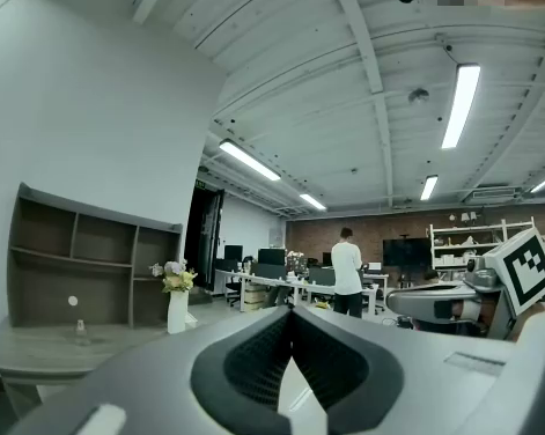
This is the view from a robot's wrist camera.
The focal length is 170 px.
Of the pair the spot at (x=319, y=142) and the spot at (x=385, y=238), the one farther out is the spot at (x=385, y=238).
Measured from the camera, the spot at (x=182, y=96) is 3.7 ft away.
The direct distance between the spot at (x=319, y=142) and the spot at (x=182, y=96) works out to 6.8 ft.
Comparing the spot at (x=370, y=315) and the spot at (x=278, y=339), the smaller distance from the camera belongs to the spot at (x=278, y=339).
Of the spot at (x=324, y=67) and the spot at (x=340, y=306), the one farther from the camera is the spot at (x=340, y=306).
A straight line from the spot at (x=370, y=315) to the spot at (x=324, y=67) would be 10.6 ft long.
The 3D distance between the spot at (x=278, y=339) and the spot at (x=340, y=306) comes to 7.7 ft.
